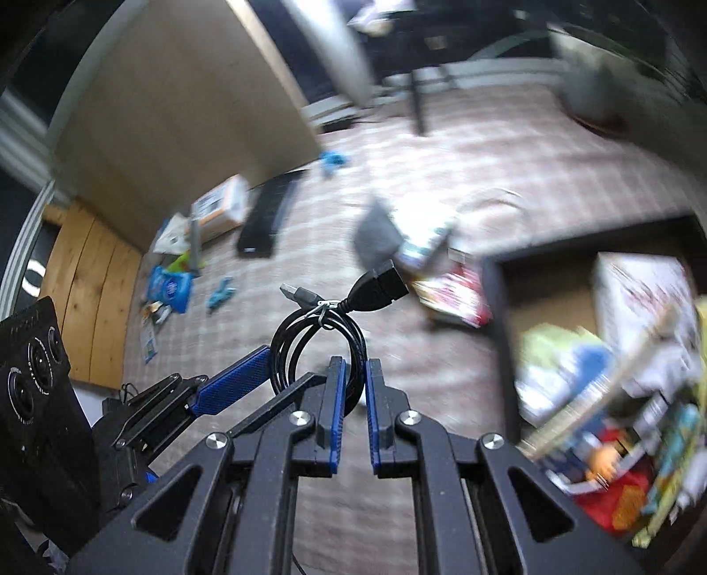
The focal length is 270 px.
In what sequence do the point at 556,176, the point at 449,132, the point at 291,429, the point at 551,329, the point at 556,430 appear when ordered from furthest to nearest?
the point at 449,132 → the point at 556,176 → the point at 551,329 → the point at 556,430 → the point at 291,429

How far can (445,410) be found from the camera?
212 millimetres

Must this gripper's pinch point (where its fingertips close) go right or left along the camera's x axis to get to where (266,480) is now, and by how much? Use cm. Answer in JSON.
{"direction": "left", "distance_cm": 2.2}

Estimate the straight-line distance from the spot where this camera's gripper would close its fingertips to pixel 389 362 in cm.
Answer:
12.3

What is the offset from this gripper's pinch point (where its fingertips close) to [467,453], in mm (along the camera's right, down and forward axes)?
(31, 9, -66)

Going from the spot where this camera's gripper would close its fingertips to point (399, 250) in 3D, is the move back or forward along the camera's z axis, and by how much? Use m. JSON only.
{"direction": "forward", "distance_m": 0.108}

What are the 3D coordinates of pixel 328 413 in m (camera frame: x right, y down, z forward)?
(-0.008, 0.037, 0.077)

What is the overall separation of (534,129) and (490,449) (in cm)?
40.8

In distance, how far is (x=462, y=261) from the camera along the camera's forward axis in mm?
251

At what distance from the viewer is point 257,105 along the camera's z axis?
0.30 metres

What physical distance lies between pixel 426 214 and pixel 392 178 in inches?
3.82

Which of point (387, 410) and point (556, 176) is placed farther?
point (556, 176)

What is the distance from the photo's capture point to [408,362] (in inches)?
9.44

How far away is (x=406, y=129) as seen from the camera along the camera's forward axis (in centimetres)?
34.6

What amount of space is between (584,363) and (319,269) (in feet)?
0.93

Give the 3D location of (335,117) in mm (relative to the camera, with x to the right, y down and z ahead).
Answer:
(-37, -312, 411)

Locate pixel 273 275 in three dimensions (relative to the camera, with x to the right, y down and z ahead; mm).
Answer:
(-105, -22, 335)

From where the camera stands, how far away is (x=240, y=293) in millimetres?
347

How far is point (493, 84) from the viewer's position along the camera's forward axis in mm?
328

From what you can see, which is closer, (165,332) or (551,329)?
(551,329)

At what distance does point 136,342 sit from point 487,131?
736 millimetres

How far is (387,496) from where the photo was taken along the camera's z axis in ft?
0.65

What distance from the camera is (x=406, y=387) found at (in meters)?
0.23

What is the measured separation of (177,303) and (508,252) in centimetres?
46.4

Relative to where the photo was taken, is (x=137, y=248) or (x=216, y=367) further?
(x=137, y=248)

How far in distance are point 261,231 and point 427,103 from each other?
1.095 feet

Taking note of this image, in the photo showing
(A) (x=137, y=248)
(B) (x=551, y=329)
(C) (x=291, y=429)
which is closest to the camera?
(C) (x=291, y=429)
